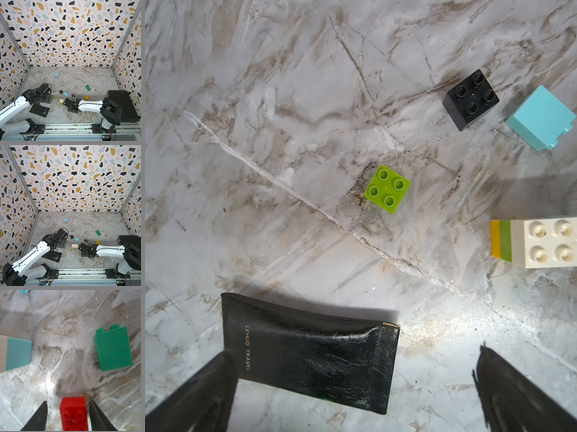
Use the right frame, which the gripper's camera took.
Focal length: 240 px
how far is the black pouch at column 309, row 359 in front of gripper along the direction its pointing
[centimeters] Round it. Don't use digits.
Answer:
Nine centimetres
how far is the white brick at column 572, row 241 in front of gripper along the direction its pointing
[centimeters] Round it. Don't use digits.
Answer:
Eight centimetres
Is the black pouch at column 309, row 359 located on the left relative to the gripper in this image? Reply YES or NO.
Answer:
YES
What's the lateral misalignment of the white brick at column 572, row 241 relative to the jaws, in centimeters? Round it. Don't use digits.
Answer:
Right: fifteen centimetres
